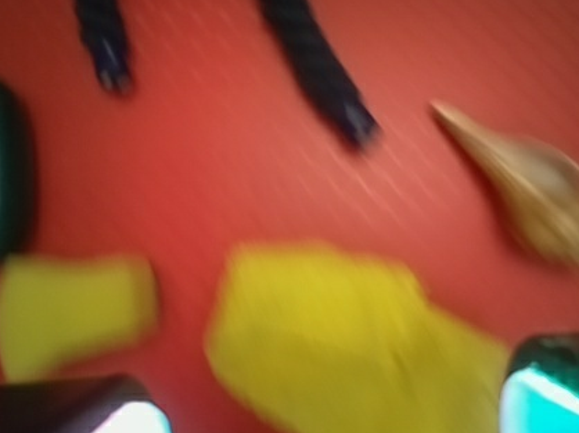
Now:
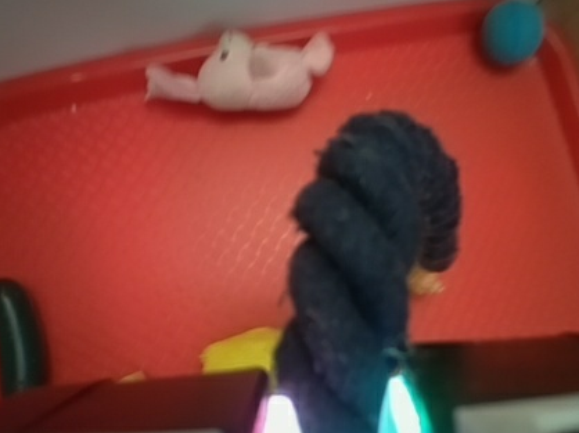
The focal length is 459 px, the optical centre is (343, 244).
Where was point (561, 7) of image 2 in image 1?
out of view
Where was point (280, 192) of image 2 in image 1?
[401, 62]
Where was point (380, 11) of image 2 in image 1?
out of view
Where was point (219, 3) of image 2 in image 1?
out of view
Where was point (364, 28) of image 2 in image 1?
out of view
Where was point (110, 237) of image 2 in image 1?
[152, 66]
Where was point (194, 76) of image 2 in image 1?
out of view
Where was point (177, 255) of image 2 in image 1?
[236, 113]
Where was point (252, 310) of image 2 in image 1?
[319, 218]
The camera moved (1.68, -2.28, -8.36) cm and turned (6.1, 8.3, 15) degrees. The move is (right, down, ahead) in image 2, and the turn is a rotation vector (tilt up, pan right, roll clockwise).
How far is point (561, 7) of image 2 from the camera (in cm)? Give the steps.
Same point in image 1: out of view, so can't triangulate
Depth by eye ≈ 31.1 cm
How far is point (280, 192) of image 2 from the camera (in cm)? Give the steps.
Same point in image 1: (401, 62)
Lens distortion: small
Without the rotation = (401, 62) rotated by (-6.1, -8.3, -15) degrees = (293, 116)
Disparity in y = 116 − 192 = -76 px
Pixels from centre = 116 − 244 = -128 px
Depth = (focal length × move down − pixels from centre × move ahead) / disparity = (459 × (-2.28) − (-128) × (-8.36)) / (-76) = (-1046.52 − 1070.08) / (-76) = -2116.6 / (-76) = 27.8 cm
